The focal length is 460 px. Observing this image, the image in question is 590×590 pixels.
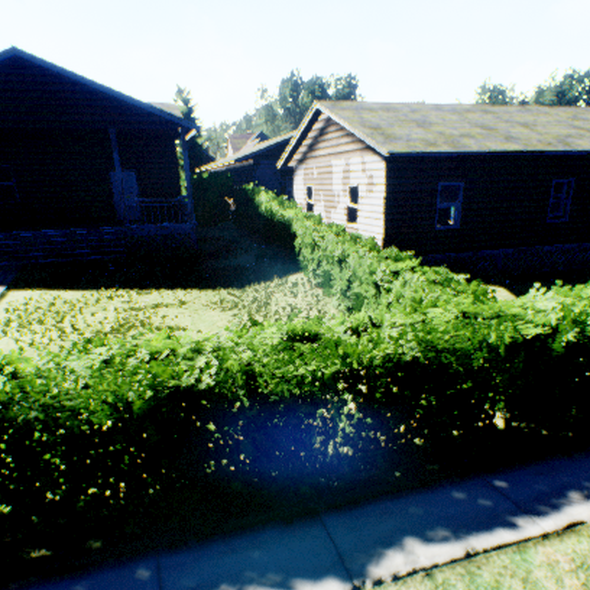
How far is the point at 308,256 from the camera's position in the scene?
607 inches

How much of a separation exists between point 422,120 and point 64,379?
17418 millimetres

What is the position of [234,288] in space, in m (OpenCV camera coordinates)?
(-1.86, -0.14, 14.59)

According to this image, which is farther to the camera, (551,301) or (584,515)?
(551,301)

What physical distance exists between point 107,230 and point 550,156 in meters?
16.7

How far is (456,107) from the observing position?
69.8ft

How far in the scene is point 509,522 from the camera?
482 cm

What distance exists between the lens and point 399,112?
64.0 feet

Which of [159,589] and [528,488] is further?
[528,488]

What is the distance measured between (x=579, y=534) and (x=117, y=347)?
17.6 ft

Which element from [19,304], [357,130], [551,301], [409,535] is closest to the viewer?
[409,535]

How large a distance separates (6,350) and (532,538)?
9.93 metres

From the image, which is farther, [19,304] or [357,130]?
[357,130]

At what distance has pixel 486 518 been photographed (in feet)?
16.1

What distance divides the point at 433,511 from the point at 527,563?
108cm

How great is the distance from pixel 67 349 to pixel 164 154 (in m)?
19.3

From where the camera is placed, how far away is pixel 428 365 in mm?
5454

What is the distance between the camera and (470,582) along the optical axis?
4.05 m

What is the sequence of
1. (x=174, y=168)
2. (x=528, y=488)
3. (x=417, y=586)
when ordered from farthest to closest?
(x=174, y=168) > (x=528, y=488) > (x=417, y=586)

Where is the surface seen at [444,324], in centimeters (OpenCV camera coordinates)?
(192, 40, 590)

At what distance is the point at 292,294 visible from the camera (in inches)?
561

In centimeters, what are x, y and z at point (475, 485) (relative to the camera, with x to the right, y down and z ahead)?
(225, 238, 549)

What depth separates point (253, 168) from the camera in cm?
2963
